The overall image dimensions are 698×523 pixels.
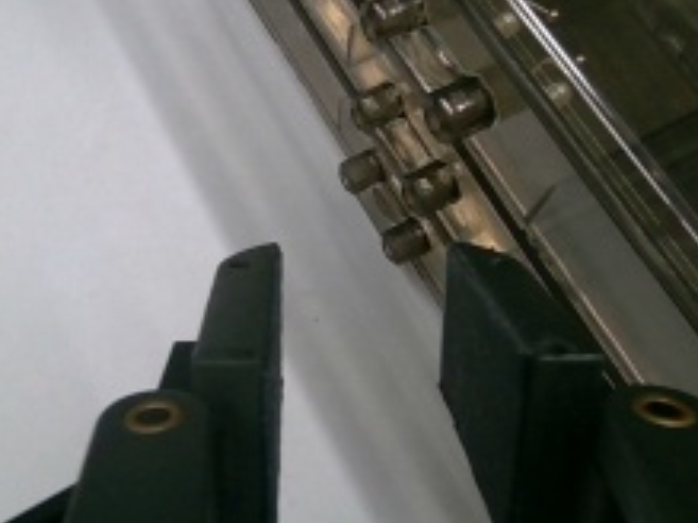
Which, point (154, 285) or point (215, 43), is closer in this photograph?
point (154, 285)

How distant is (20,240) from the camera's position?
21.3 centimetres

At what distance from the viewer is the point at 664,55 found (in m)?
0.240

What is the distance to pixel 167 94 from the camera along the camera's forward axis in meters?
0.234

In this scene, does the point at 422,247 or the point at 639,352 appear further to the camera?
the point at 422,247

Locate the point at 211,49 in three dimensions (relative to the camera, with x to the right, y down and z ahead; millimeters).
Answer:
(-49, -75, 241)

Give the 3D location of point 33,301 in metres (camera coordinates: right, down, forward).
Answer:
(-0.097, 0.012, 0.208)

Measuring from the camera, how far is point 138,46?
0.785 feet

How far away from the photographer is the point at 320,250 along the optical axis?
22.0 centimetres

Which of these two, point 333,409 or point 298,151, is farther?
point 298,151

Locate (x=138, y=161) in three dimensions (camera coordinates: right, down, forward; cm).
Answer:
(-7.0, -3.3, 22.5)

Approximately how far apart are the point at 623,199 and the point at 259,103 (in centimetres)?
14.6

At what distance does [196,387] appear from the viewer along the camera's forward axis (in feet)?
0.237

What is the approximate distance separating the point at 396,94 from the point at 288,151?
66 millimetres

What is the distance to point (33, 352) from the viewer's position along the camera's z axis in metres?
0.203

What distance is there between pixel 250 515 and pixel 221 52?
0.655 feet

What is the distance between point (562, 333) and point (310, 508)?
0.453 ft

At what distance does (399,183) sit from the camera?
189 millimetres

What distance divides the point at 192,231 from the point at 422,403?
3.50 inches

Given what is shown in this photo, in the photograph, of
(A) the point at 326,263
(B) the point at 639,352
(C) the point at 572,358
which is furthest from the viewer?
(A) the point at 326,263

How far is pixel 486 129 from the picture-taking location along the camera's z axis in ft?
0.473

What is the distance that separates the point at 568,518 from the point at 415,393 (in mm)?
132

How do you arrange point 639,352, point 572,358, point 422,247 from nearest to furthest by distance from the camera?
point 572,358, point 639,352, point 422,247
